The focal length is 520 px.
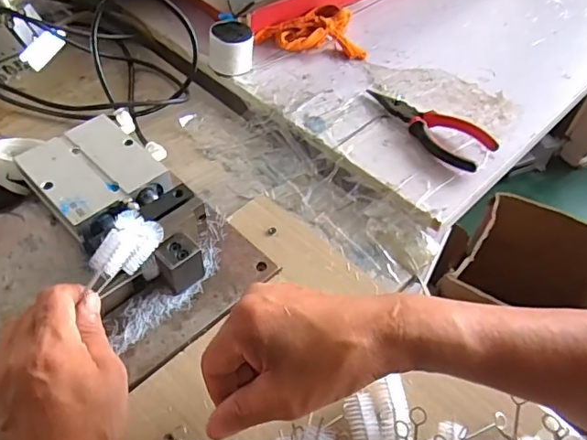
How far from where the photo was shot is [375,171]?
532 mm

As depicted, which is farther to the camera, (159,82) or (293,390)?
(159,82)

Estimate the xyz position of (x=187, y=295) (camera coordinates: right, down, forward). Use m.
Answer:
(-0.090, 0.064, 0.438)

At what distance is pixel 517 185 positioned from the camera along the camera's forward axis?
5.889 ft

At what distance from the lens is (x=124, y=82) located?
65.0cm

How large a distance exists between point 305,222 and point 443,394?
0.661 feet

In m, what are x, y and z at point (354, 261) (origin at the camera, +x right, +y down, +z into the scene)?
(0.057, 0.038, 0.478)

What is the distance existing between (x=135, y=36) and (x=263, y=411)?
1.907 feet

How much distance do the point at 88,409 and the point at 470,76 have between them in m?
0.587

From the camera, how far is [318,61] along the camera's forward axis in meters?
0.665

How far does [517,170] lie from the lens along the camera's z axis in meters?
1.813

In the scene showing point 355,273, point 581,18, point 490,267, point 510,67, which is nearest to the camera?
point 355,273

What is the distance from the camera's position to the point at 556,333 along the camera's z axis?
0.301 metres

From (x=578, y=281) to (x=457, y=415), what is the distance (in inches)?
34.21

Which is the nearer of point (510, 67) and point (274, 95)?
point (274, 95)

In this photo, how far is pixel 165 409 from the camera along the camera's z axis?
38.5 cm

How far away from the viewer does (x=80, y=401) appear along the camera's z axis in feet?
1.036

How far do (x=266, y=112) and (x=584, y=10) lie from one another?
1.913 ft

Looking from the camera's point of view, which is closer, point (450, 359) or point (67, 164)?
point (450, 359)

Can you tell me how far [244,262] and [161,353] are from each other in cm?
10.6

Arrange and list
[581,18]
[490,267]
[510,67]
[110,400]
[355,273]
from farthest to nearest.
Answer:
[490,267]
[581,18]
[510,67]
[355,273]
[110,400]

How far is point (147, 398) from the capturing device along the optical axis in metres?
0.390

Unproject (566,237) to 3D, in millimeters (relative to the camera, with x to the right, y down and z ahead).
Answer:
(577, 37, 1096)
